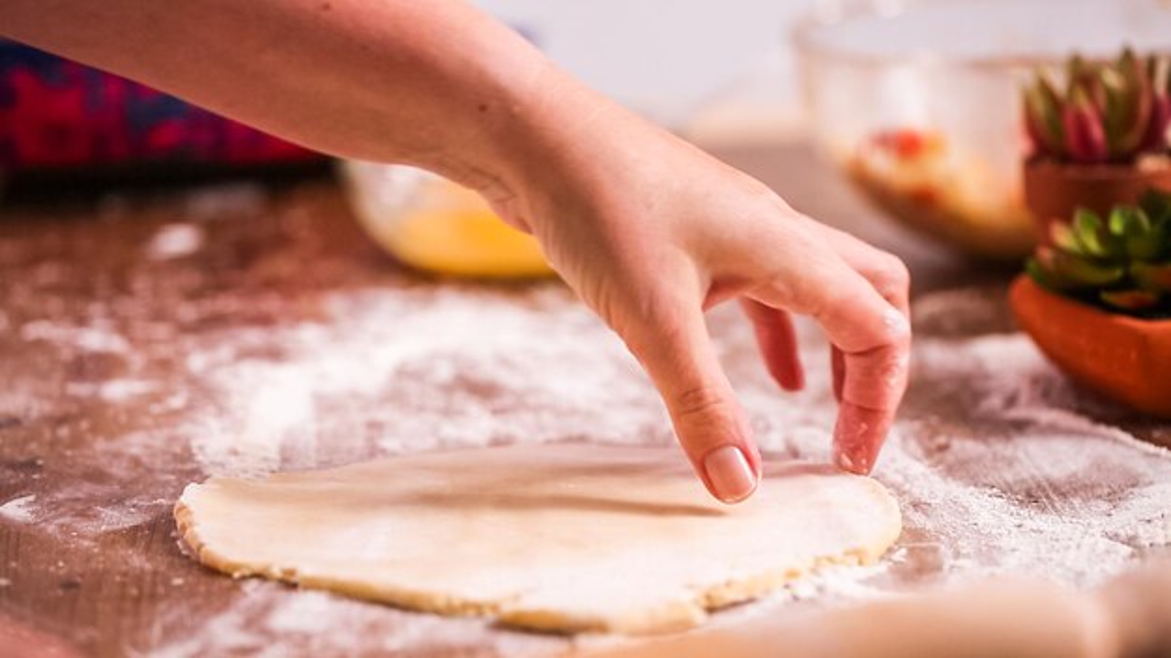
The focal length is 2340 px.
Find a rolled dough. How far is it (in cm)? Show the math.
Pixel: (535, 535)
Opposite edges: (182, 529), (895, 535)
Size in the image = sqrt((895 - 182)^2 + (535 - 529)^2) = 713 px
Real size: about 27.0 cm
Distance from the camera = focal length * real size / size in the image = 2340 * 27.0 / 713 = 88.6 cm
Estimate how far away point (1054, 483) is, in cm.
95.4
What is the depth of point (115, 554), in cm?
89.6
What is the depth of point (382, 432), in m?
1.044
